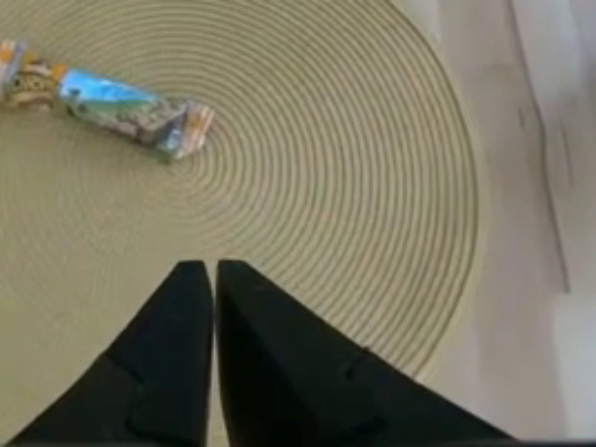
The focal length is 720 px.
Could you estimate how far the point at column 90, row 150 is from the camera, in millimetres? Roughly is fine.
414 millimeters
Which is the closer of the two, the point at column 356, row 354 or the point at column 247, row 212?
The point at column 356, row 354
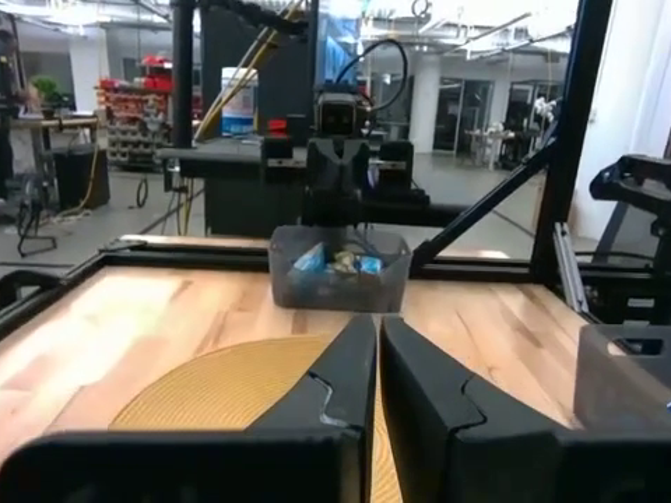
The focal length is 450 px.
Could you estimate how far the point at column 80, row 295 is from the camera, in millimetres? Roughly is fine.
650 millimeters
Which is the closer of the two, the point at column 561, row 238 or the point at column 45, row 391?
The point at column 45, row 391
